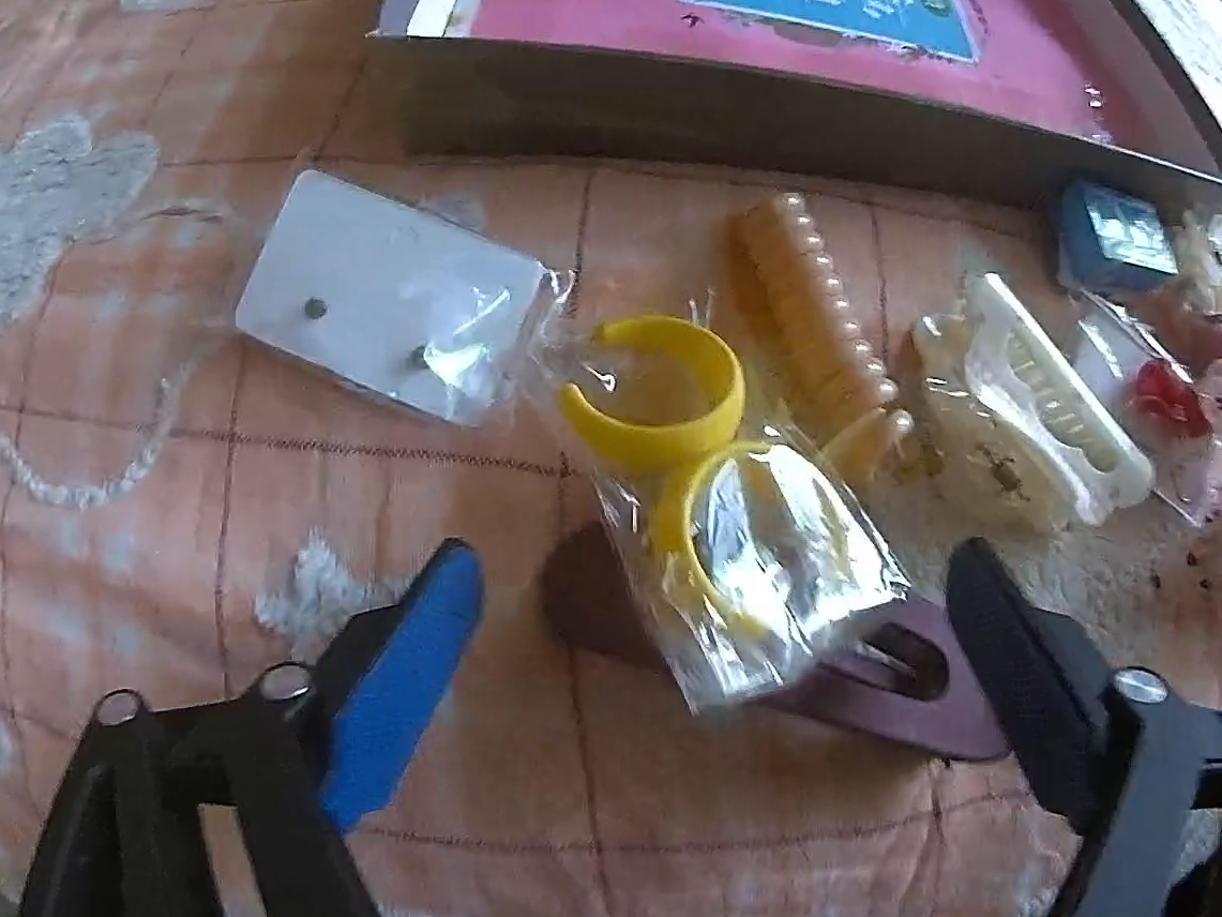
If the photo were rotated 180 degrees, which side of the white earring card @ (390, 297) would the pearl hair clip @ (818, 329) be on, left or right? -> left
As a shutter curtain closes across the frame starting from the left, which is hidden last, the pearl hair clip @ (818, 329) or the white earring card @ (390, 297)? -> the pearl hair clip
